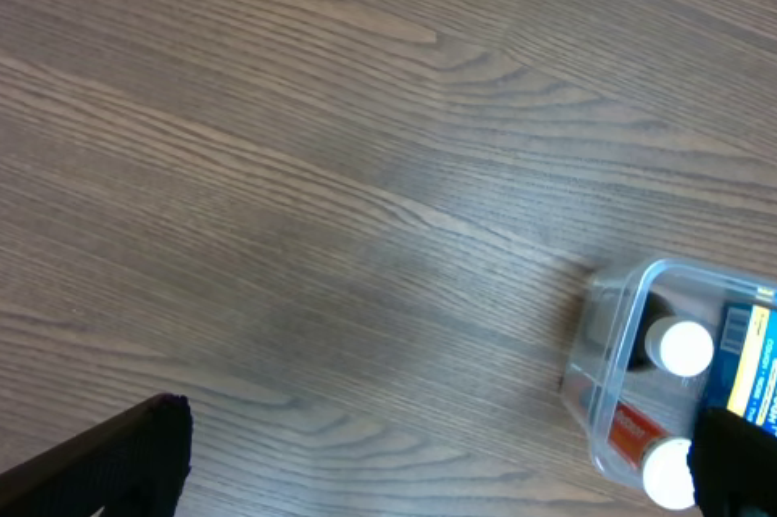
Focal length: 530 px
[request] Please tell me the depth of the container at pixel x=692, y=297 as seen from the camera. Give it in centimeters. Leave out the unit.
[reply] 39.8
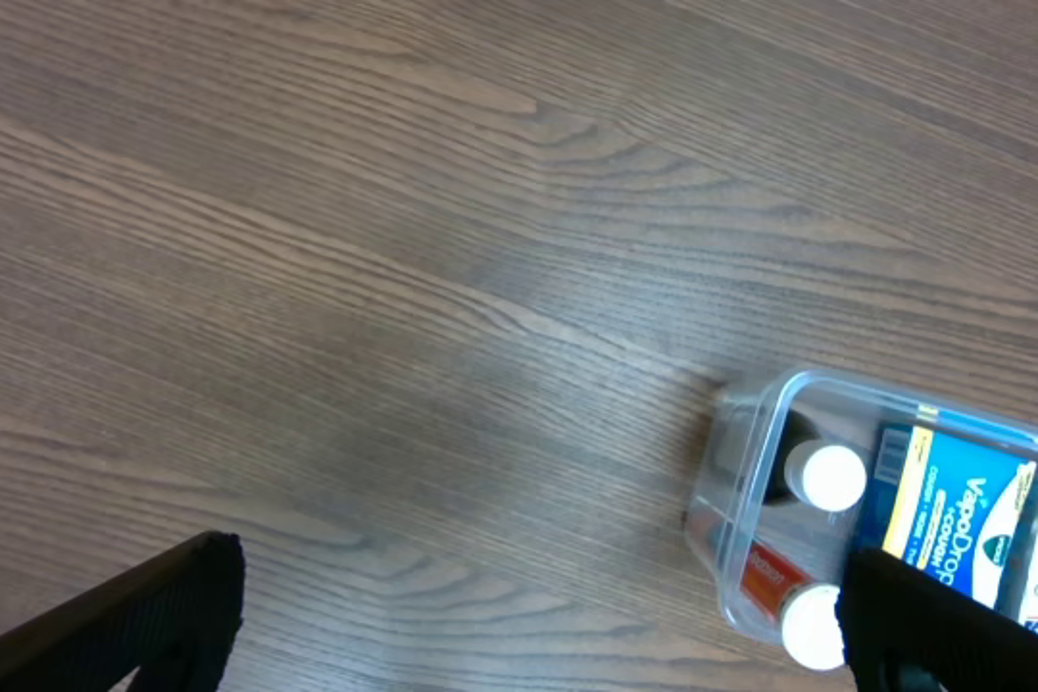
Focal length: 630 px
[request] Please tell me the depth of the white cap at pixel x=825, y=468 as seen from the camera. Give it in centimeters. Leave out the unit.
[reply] 27.6
